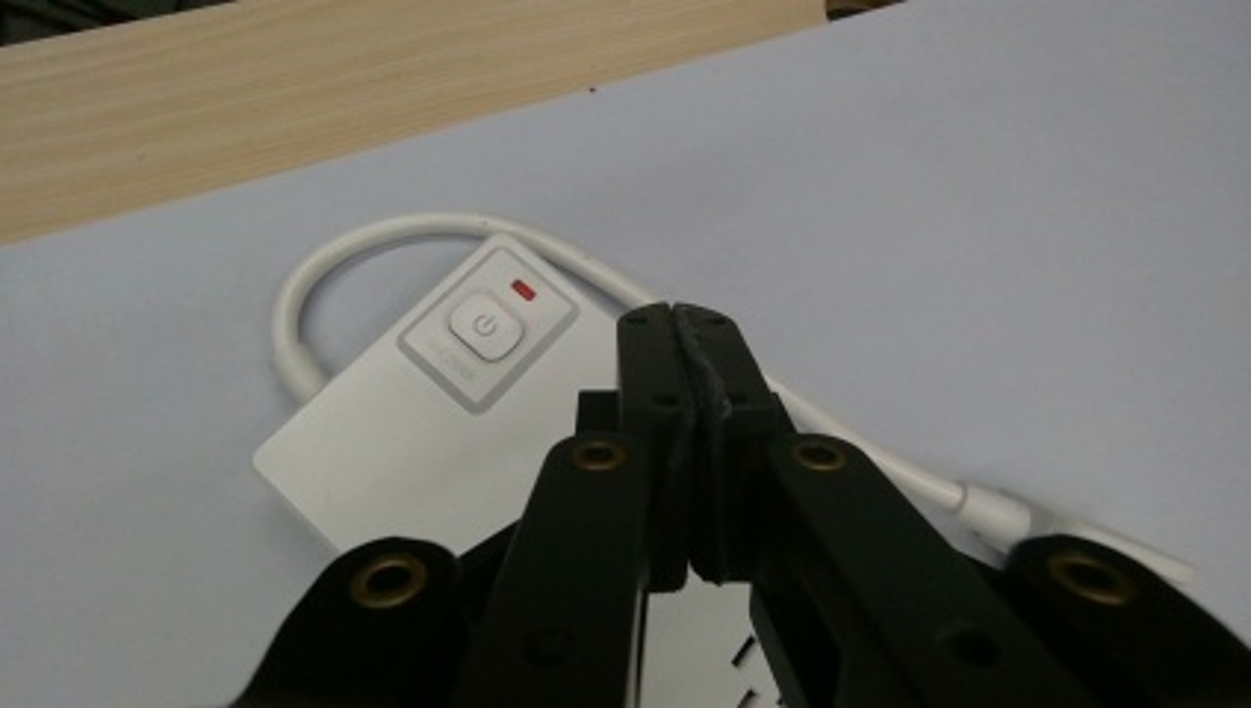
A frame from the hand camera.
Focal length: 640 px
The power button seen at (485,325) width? 1.7 cm
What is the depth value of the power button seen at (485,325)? 15.9 cm
